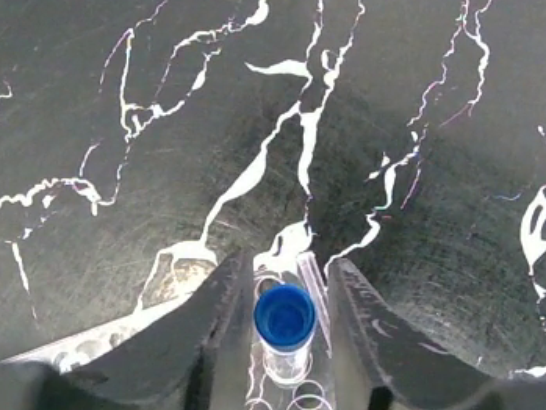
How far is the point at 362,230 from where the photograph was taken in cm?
21.7

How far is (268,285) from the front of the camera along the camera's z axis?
0.217 metres

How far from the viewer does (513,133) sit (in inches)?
8.47

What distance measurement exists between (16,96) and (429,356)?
193 millimetres

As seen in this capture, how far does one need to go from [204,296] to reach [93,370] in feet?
0.118

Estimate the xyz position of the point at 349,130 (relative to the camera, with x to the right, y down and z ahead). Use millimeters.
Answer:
(28, -27, 219)

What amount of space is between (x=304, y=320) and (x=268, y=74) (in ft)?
0.383

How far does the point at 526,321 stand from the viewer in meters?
0.212

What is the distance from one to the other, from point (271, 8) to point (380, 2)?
40 millimetres

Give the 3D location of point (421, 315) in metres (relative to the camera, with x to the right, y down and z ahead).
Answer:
(0.053, 0.039, 0.214)

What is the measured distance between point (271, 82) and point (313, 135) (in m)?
0.025

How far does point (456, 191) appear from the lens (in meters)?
0.216

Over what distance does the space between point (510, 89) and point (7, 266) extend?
0.194 metres

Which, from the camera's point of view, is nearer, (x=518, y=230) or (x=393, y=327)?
(x=393, y=327)

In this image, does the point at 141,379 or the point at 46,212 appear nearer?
the point at 141,379

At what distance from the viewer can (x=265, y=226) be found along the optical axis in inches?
8.64

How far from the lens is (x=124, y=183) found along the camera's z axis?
224 millimetres

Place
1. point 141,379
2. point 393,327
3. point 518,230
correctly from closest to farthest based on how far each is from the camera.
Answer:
point 141,379, point 393,327, point 518,230

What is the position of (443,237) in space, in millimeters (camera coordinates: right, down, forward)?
(61, 11, 215)

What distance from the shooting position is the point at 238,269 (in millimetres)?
134

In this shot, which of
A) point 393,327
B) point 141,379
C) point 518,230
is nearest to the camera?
point 141,379

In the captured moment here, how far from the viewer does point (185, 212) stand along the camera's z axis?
0.222 m

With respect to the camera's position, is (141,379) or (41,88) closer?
(141,379)
